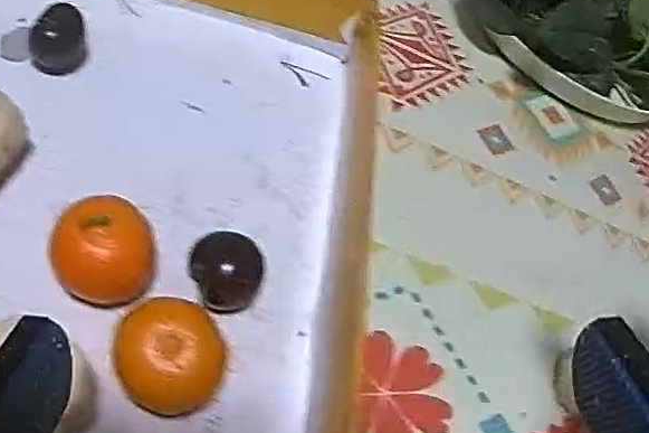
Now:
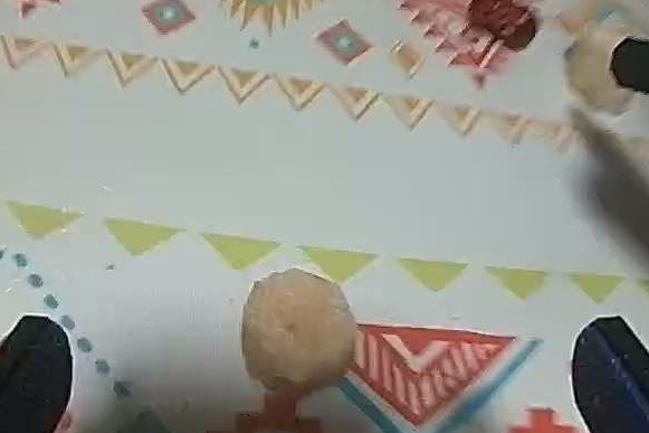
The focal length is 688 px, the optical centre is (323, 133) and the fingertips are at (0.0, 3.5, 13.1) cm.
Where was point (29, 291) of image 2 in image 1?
[423, 320]
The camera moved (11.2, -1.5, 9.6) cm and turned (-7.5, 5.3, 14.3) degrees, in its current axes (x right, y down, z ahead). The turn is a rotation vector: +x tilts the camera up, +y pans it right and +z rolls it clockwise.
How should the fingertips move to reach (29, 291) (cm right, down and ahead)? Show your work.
In image 1: (423, 320)
Lens distortion: too large to triangulate
Depth by eye ≈ 18.1 cm
Right of the camera ≈ -8.4 cm
Down from the camera ≈ 4.5 cm
Offset = (right, down, depth) − fingertips = (-8.4, 4.5, 18.1) − (0.0, 3.5, 13.1) = (-8.4, 1.0, 5.0) cm
Between the fingers? no
